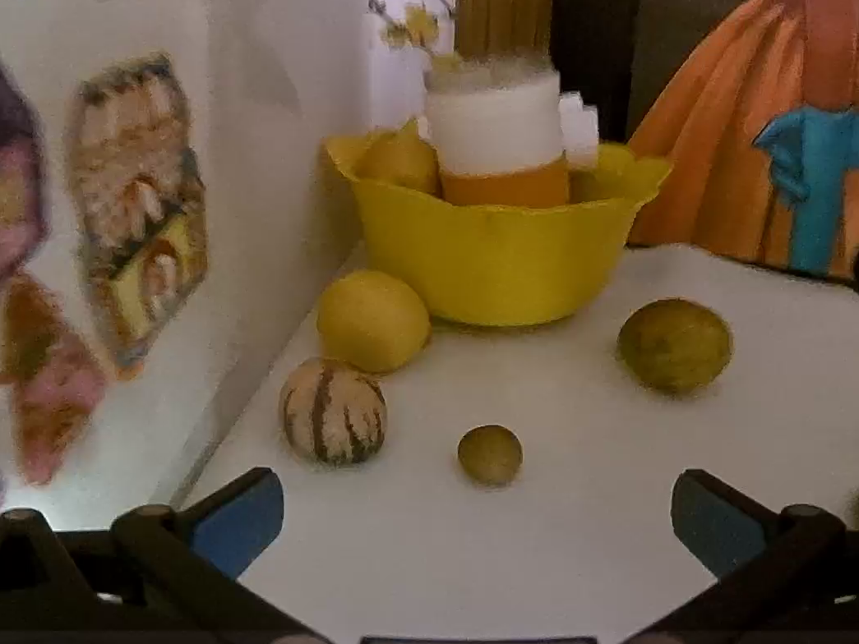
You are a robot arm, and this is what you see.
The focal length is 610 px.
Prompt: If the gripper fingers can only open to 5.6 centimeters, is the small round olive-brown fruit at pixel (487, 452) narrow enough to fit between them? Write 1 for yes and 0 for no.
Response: 1

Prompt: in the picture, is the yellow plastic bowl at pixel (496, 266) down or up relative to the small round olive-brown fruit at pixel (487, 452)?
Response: up

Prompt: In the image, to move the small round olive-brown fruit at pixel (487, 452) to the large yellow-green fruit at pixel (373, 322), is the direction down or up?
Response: up

